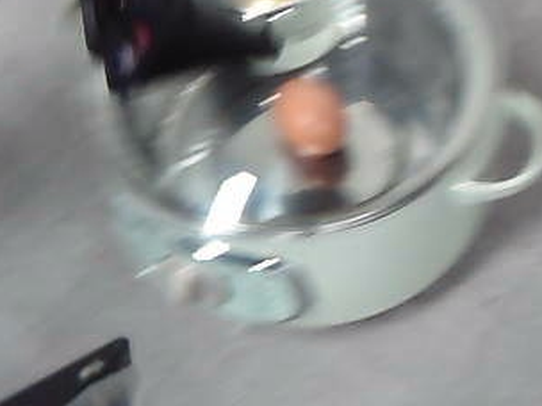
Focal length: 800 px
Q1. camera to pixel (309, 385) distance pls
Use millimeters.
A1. about 498 mm

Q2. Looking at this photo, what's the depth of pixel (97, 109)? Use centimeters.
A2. about 47 cm

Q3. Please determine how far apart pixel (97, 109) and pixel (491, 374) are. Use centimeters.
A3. about 28 cm

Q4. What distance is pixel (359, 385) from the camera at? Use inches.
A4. about 19 in

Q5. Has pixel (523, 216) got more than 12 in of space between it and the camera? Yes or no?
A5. yes

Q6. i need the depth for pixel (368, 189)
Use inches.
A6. about 21 in

